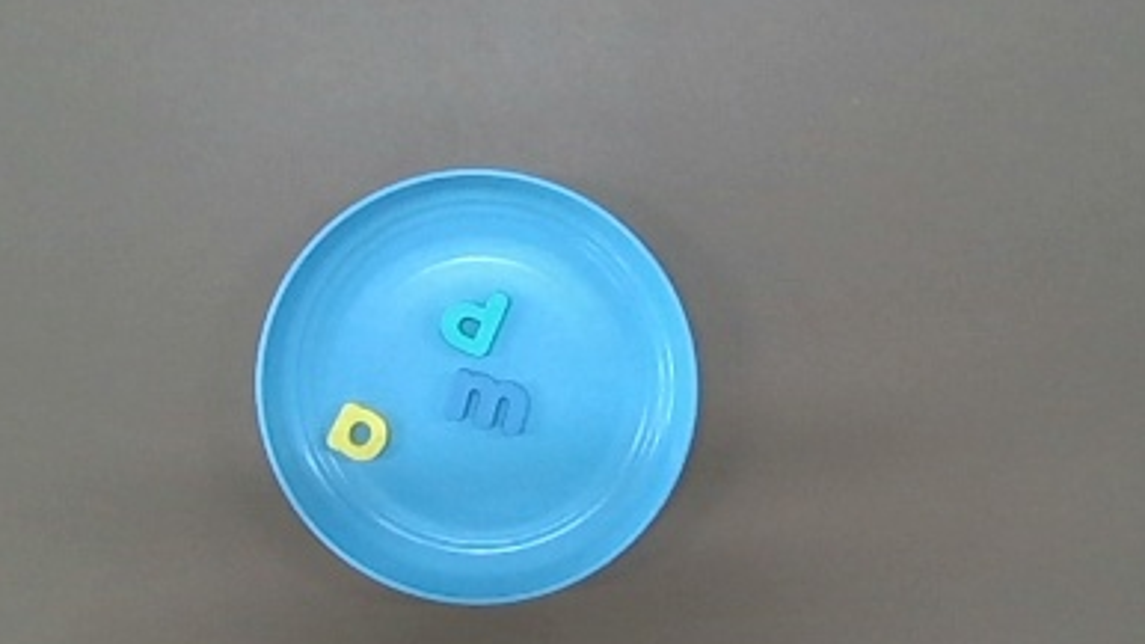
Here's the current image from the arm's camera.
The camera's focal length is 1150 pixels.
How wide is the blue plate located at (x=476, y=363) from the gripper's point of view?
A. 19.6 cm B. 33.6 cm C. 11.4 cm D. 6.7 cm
A
